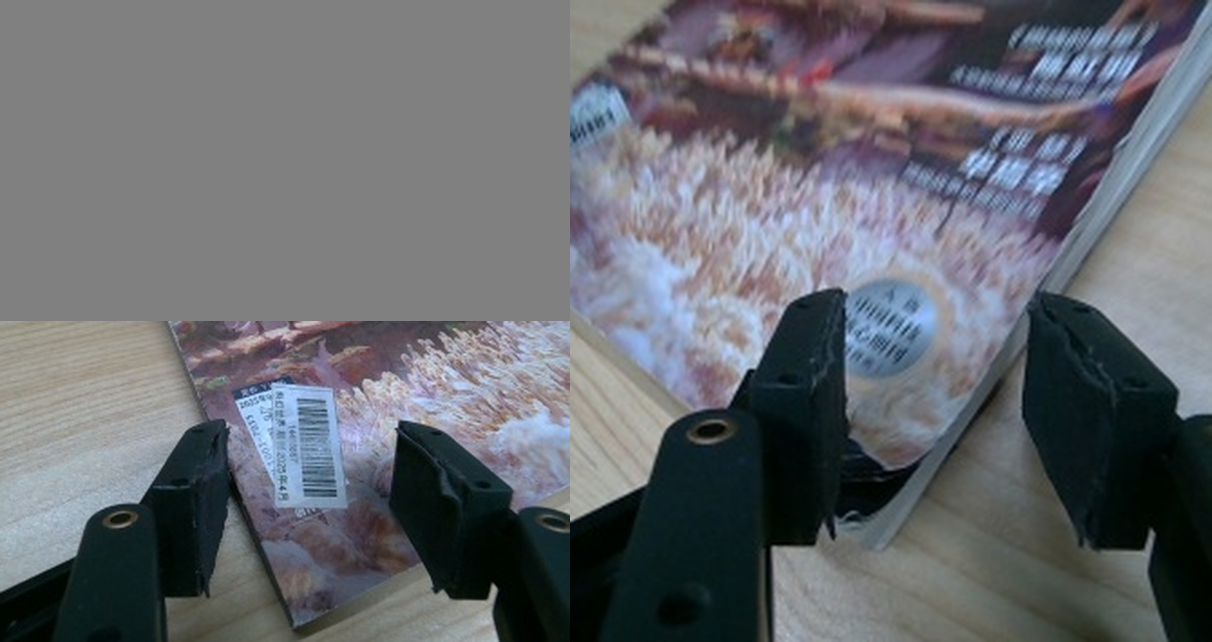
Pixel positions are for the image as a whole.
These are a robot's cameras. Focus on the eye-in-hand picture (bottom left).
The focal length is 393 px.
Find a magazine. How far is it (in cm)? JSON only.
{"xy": [435, 349], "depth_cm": 13.5}
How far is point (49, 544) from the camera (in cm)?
9.4
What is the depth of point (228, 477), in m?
0.095
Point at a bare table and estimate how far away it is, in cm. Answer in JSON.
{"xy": [26, 349], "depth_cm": 12.0}
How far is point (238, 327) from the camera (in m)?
0.124
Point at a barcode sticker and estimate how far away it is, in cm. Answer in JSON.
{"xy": [307, 441], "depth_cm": 10.2}
